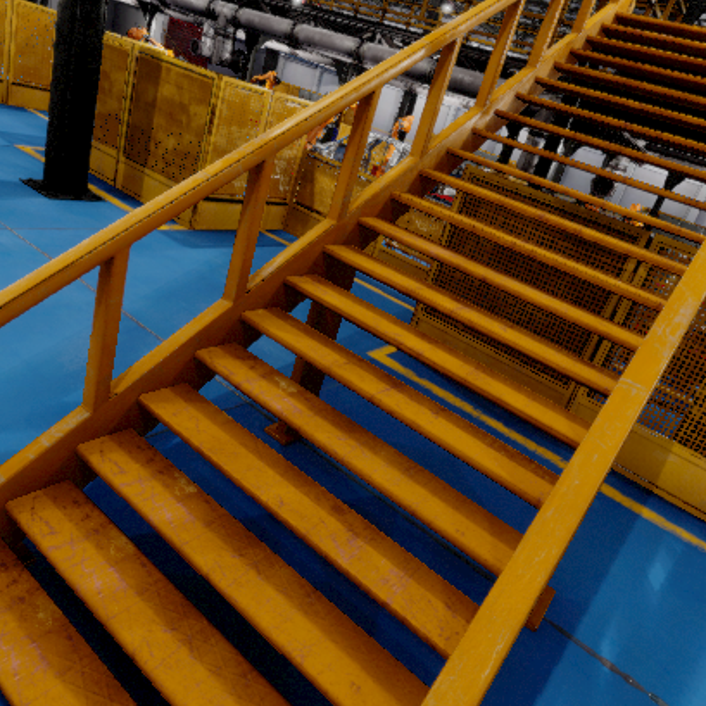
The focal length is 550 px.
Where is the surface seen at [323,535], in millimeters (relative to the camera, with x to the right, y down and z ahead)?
(-116, 781, 2431)

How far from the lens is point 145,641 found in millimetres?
2259

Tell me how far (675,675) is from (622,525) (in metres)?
1.40

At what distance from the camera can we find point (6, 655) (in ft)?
7.52

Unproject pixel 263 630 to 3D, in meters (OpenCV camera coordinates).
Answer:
(-0.34, 1.07, 2.22)

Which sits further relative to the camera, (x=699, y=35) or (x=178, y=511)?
(x=699, y=35)

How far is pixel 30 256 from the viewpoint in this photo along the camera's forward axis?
6.05m

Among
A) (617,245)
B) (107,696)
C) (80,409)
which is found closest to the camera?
(107,696)

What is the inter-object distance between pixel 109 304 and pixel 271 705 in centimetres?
178

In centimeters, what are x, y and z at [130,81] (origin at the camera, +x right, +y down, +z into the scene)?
(-345, -425, 870)

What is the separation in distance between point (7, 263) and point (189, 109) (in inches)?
145

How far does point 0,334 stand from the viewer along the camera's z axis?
4.60 metres

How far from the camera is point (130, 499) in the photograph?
2.62 m

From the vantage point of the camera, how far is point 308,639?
221 centimetres

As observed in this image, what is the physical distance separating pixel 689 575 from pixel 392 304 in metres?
4.98

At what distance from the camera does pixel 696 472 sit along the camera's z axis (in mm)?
4984

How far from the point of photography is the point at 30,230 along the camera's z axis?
6686mm

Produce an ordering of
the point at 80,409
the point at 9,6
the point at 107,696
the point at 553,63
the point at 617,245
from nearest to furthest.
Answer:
the point at 107,696
the point at 80,409
the point at 617,245
the point at 553,63
the point at 9,6

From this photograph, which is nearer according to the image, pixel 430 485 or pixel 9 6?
pixel 430 485

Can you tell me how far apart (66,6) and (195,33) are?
39.7m

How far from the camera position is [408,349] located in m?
3.00

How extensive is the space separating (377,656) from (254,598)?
537 millimetres

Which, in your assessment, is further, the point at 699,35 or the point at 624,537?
the point at 699,35
